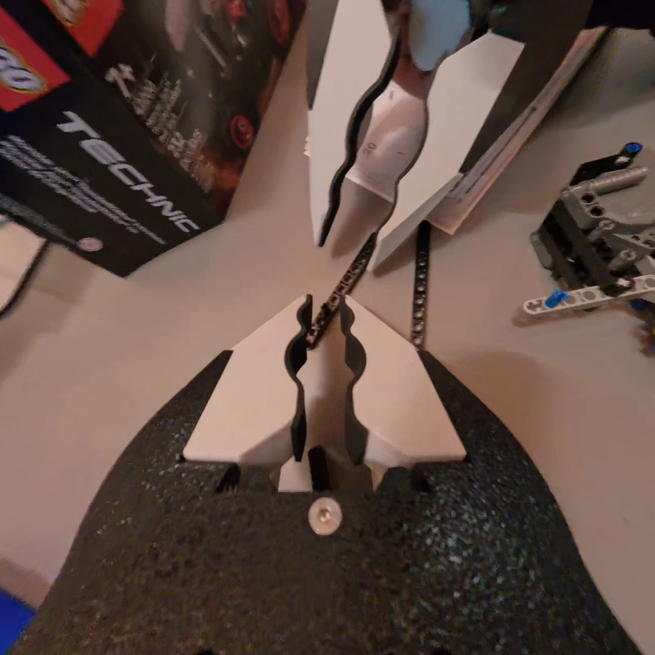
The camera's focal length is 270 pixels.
- At what distance from the camera does the spot at (463, 437) appear? (in m) No need to be exact.
- approximately 0.07 m
- Range to the spot at (454, 78)? (in m) No need to be exact.
- approximately 0.10 m
- Depth-wise, the spot at (113, 380) or the spot at (230, 432): which comes first?
- the spot at (230, 432)
